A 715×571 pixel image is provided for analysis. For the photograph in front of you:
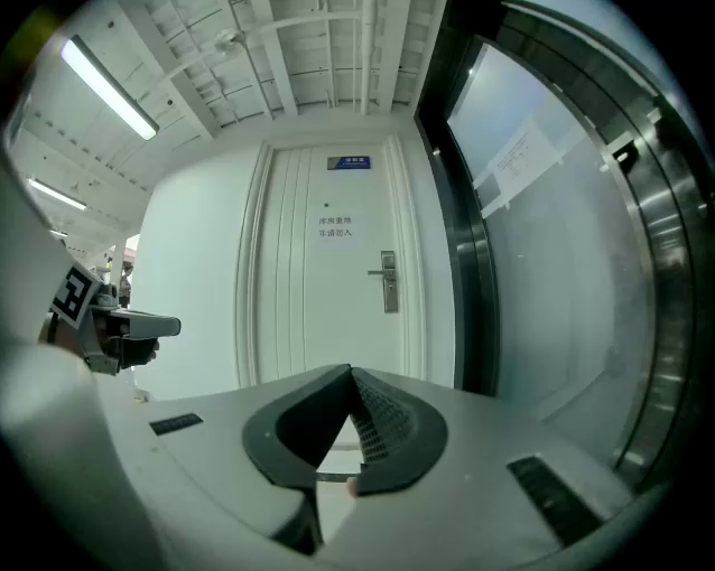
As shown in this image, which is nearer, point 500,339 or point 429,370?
point 500,339

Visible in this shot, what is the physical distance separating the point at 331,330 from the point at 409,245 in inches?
24.58

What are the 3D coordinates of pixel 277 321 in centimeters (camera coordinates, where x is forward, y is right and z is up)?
(86.0, -43.7, -20.0)

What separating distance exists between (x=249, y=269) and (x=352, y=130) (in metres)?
1.25

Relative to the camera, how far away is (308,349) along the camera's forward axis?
84.5 cm

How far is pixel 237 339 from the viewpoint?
79.0cm

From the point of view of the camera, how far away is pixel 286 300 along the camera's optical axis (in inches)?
34.56

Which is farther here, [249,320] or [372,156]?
[372,156]

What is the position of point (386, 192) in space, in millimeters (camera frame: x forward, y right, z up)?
(990, 183, 599)

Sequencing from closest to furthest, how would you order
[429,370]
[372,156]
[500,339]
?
[500,339] < [429,370] < [372,156]

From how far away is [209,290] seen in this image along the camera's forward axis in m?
0.83

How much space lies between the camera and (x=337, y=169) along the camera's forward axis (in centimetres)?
100.4

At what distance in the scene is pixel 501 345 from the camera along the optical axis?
2.139 ft

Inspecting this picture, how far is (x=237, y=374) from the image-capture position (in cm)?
75.9

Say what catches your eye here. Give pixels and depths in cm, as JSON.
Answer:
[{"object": "lock plate", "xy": [388, 280], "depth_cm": 90.4}]

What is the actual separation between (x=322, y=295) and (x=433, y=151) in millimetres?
1239

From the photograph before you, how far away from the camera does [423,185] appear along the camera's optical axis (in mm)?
977

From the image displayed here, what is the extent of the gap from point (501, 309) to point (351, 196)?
104.3 cm
